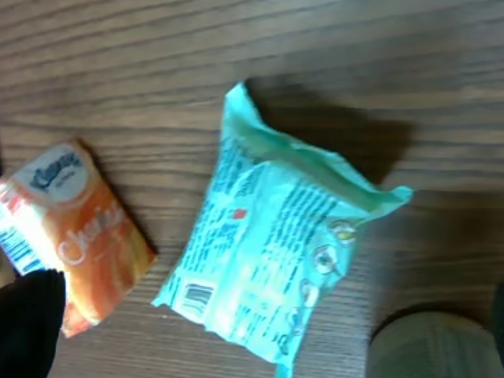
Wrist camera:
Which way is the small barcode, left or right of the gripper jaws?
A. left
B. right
A
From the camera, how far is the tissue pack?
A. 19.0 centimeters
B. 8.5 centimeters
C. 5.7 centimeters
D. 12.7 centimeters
A
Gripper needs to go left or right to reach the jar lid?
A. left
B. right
B
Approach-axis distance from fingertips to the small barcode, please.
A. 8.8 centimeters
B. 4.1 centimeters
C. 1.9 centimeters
A
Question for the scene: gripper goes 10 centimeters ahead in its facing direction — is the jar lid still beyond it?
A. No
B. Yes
A
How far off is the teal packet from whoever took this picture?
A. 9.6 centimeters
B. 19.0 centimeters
B
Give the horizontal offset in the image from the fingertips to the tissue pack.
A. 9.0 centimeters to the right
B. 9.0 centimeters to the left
B
